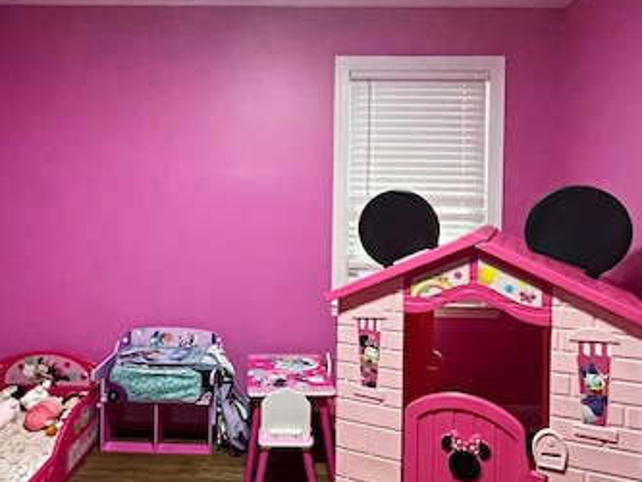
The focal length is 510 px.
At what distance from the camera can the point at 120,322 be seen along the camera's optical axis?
292cm

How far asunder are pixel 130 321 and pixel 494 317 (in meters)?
2.11

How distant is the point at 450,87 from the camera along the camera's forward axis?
303cm

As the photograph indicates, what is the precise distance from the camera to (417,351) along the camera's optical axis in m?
2.45

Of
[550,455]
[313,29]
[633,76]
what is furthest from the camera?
[313,29]

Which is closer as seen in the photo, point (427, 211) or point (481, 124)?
point (427, 211)

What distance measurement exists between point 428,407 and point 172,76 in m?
2.18

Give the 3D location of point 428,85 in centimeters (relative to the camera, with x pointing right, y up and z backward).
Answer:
(61, 91, -302)

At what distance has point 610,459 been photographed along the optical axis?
1.89m

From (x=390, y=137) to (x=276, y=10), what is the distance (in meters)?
0.98

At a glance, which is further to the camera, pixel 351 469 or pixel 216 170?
pixel 216 170

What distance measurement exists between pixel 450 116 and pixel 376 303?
1.42 m

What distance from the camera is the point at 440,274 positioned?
207 cm

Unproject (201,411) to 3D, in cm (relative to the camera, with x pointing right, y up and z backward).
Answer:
(-71, -98, -293)

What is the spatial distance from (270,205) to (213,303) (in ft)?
2.19

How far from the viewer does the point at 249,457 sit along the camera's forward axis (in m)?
2.36

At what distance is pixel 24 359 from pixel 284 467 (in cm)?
159

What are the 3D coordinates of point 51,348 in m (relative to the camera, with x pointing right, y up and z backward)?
(-1.61, -0.63, -2.90)

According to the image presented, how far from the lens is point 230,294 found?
296 cm

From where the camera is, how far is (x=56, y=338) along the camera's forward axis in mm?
2893

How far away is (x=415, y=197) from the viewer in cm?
250

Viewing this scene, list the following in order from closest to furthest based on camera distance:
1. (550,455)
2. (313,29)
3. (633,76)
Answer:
(550,455) → (633,76) → (313,29)

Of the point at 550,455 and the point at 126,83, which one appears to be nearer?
the point at 550,455
